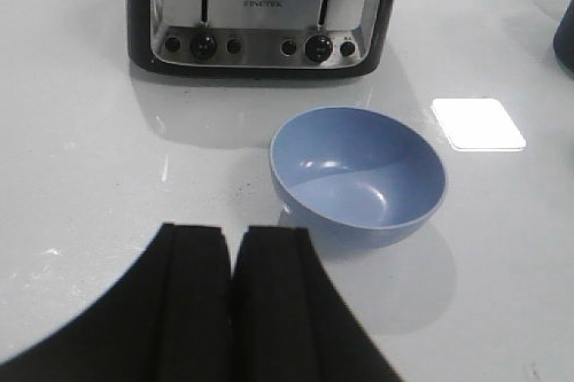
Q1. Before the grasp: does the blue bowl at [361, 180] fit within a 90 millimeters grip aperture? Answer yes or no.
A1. no

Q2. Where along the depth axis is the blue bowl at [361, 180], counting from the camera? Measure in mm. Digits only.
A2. 484

